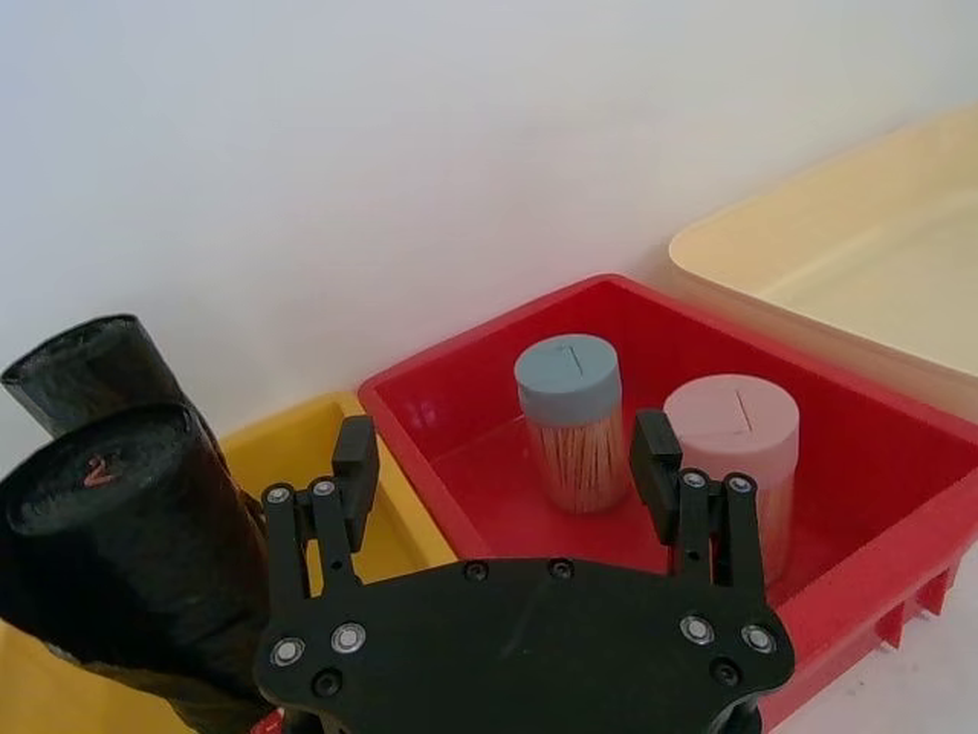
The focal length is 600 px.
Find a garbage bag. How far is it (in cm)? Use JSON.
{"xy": [135, 569], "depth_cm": 13.6}
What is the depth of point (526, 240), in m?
0.372
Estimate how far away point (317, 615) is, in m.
0.106
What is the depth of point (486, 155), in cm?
34.0
